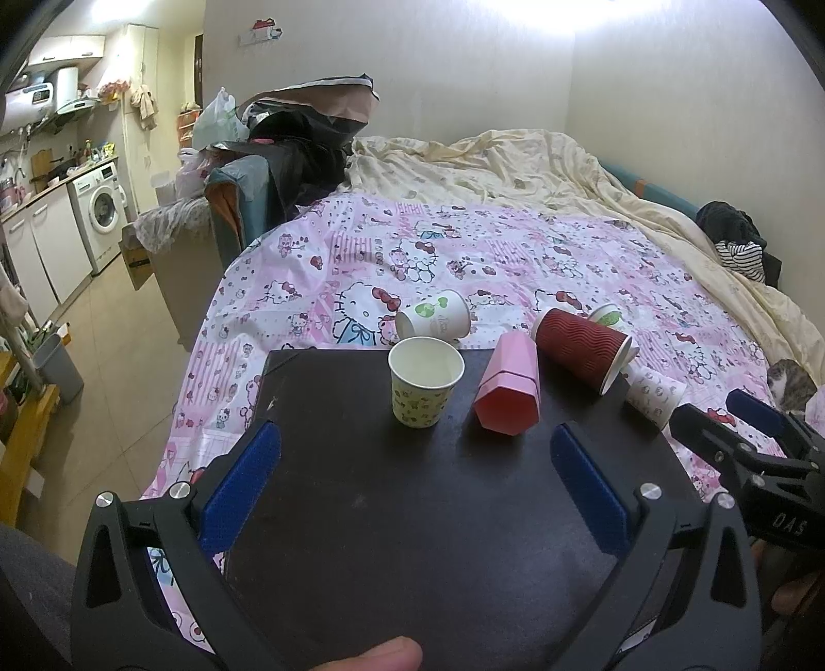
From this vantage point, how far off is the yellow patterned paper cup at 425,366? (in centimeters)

29.6 cm

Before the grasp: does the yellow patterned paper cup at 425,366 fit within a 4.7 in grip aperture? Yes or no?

yes

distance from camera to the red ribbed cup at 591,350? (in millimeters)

347 mm

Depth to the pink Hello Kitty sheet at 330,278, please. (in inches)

21.1 in

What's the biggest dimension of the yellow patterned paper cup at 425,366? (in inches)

3.5 in

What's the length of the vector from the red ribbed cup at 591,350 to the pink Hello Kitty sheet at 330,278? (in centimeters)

42.5 cm

